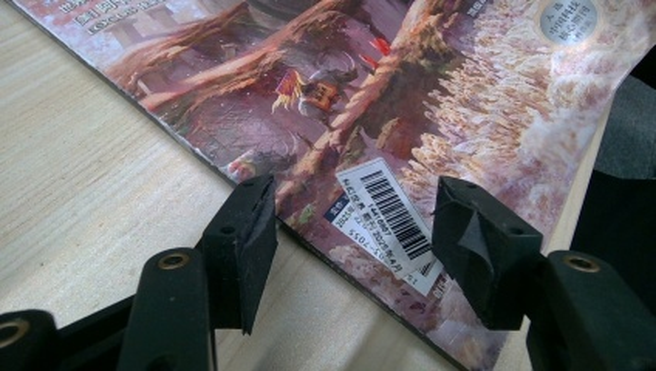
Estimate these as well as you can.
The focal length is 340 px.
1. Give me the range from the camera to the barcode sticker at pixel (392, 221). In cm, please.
11.5 cm
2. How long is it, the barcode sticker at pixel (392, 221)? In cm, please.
4.1 cm
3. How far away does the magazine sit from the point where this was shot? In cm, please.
13.5 cm
